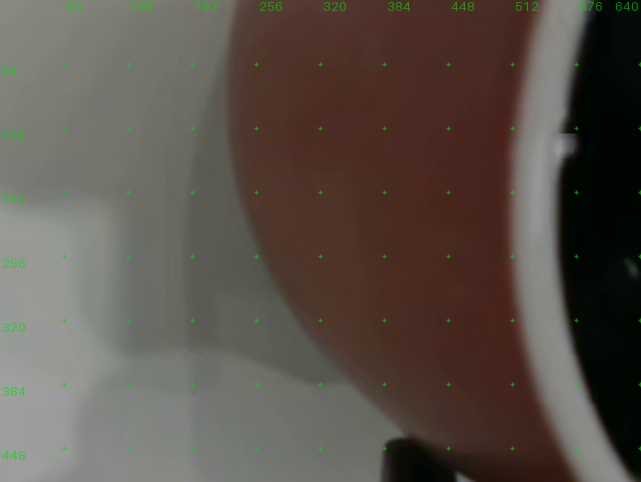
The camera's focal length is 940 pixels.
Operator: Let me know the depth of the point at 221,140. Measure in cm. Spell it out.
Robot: sixteen centimetres
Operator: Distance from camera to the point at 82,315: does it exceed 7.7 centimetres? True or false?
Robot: true
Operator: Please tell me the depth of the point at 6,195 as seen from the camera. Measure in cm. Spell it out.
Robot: fifteen centimetres
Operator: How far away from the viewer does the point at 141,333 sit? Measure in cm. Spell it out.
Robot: sixteen centimetres
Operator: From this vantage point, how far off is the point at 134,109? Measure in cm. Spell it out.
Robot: sixteen centimetres
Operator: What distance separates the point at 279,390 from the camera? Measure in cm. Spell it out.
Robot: seventeen centimetres
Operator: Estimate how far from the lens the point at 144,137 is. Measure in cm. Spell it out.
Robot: sixteen centimetres
